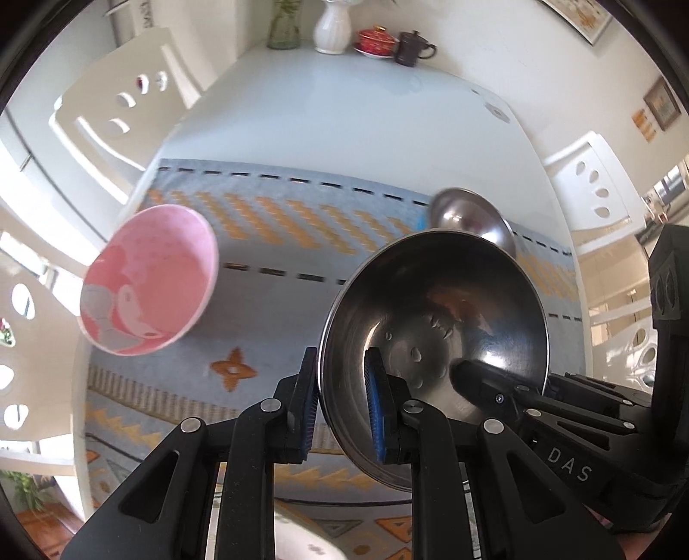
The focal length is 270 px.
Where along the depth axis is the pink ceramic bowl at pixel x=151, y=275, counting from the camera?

21.6 cm.

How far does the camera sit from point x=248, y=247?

26.3 cm.

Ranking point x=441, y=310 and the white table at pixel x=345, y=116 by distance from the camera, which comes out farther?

The white table at pixel x=345, y=116.

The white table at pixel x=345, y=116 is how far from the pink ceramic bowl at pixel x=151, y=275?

36.9 cm.

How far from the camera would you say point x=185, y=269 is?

22.5 cm.

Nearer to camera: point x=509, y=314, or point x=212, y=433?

Point x=212, y=433.

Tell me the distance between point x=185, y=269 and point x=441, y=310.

22.3 cm.

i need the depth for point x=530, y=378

11.6 cm.

